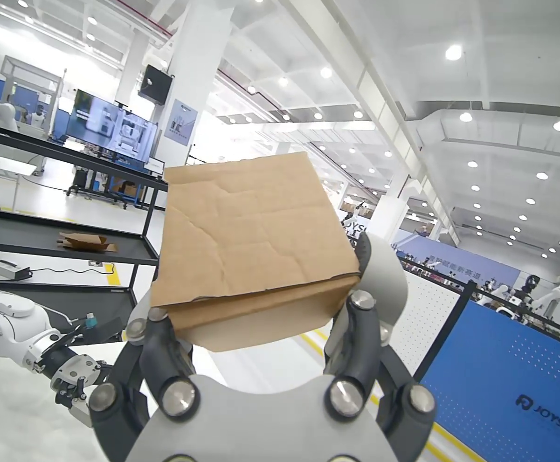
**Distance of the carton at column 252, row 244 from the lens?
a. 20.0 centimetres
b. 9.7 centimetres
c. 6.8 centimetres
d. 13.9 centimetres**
b

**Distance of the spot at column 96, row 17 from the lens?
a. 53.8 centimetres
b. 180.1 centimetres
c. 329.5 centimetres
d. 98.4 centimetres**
c

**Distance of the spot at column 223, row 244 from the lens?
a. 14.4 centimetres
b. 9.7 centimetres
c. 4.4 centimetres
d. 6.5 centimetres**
b

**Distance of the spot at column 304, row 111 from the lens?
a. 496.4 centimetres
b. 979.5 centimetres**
a

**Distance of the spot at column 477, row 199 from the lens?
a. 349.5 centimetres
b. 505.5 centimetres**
b

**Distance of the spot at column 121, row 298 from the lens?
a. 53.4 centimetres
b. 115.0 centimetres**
b

